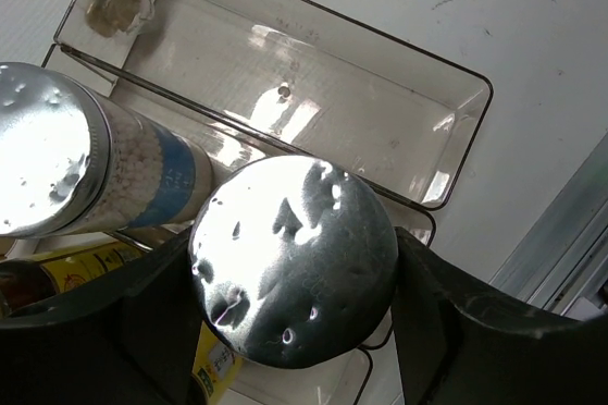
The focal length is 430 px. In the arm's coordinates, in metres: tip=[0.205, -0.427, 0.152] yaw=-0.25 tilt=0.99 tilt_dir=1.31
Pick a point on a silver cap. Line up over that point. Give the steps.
Silver cap: pixel (294, 242)
Spot straight below the gripper: (298, 235)
Gap right in the picture ~ 0.000 m
Gap up in the picture ~ -0.002 m
Picture right, in the arm's axes = (cos(yaw), sin(yaw)) = (cos(-0.25), sin(-0.25)) = (0.969, -0.247)
Picture up, in the arm's axes = (-sin(yaw), cos(yaw)) = (0.247, 0.969)
Move = gap right * picture right + gap up * picture up = 0.000 * (0.969, -0.247) + (-0.002) * (0.247, 0.969) = (0.000, -0.002) m
Goal = tip + move = (0.205, -0.427) + (0.000, -0.002) = (0.205, -0.429) m
Distance to move = sqrt(0.000**2 + (-0.002)**2) = 0.002 m
Lined up before moving (within 0.02 m)? 0.002 < 0.02, so yes
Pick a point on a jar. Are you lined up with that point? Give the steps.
Jar: pixel (69, 161)
Spot straight below the gripper: (298, 235)
Gap right in the picture ~ -0.073 m
Gap up in the picture ~ 0.023 m
Picture right, in the arm's axes = (cos(yaw), sin(yaw)) = (cos(-0.25), sin(-0.25)) = (0.969, -0.247)
Picture up, in the arm's axes = (-sin(yaw), cos(yaw)) = (0.247, 0.969)
Move = gap right * picture right + gap up * picture up = -0.073 * (0.969, -0.247) + 0.023 * (0.247, 0.969) = (-0.065, 0.040) m
Goal = tip + move = (0.205, -0.427) + (-0.065, 0.040) = (0.140, -0.387) m
Distance to move = sqrt((-0.065)**2 + 0.040**2) = 0.076 m
Lined up (within 0.02 m)? 0.076 >= 0.02, so no
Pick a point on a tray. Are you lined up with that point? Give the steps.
Tray: pixel (298, 76)
Spot straight below the gripper: (298, 235)
Gap right in the picture ~ -0.004 m
Gap up in the picture ~ 0.106 m
Picture right, in the arm's axes = (cos(yaw), sin(yaw)) = (cos(-0.25), sin(-0.25)) = (0.969, -0.247)
Picture up, in the arm's axes = (-sin(yaw), cos(yaw)) = (0.247, 0.969)
Move = gap right * picture right + gap up * picture up = -0.004 * (0.969, -0.247) + 0.106 * (0.247, 0.969) = (0.022, 0.104) m
Goal = tip + move = (0.205, -0.427) + (0.022, 0.104) = (0.227, -0.323) m
Distance to move = sqrt(0.022**2 + 0.104**2) = 0.106 m
Lined up (within 0.02 m)? 0.106 >= 0.02, so no
